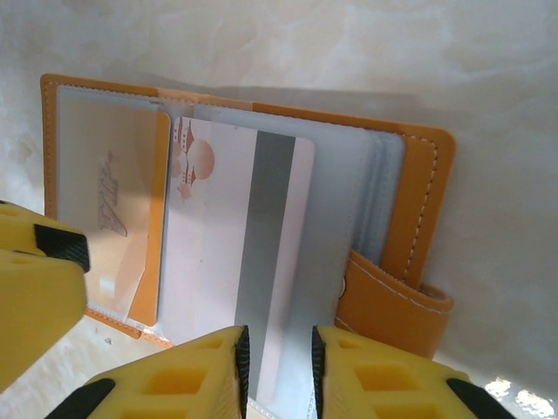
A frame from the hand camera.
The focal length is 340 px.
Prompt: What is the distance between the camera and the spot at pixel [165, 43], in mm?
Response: 126 millimeters

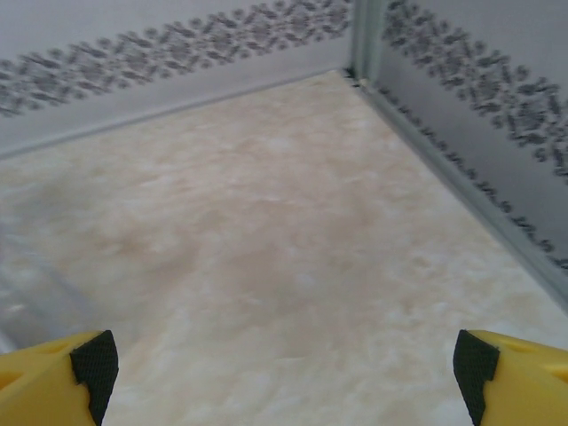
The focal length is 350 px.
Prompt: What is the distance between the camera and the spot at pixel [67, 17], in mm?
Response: 409 millimeters

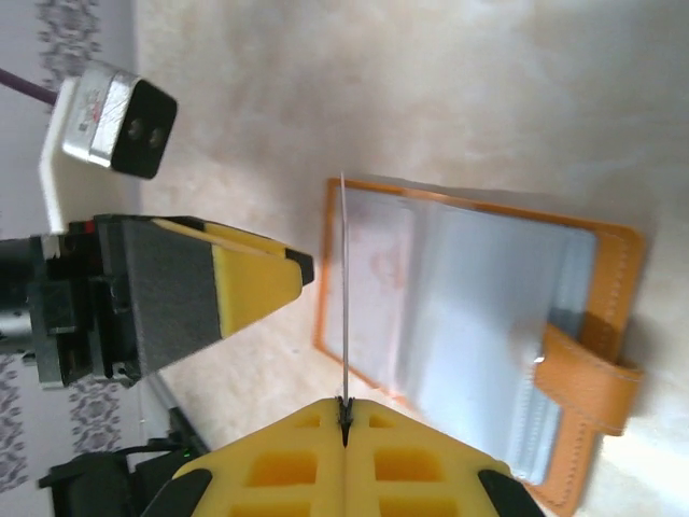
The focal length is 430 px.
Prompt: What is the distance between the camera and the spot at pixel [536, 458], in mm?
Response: 158 millimeters

